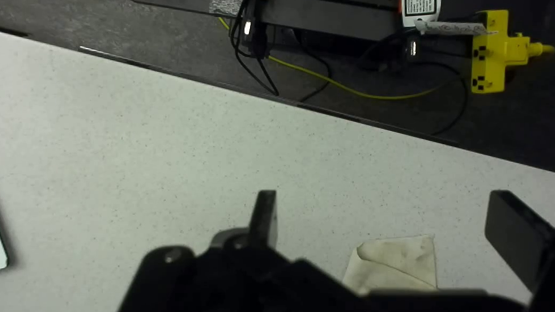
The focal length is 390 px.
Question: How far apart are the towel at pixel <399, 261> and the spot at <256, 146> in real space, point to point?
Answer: Just about 25.4 centimetres.

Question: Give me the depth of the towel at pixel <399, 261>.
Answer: I'd say 53.1 centimetres.

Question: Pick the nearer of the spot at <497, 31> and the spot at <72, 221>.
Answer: The spot at <497, 31>, by the look of it.

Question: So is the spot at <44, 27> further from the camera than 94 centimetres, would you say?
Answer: Yes.

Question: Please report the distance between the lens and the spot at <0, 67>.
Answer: 57.2 centimetres, roughly.

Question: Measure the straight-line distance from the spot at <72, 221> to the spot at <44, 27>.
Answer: Close to 121.8 centimetres.

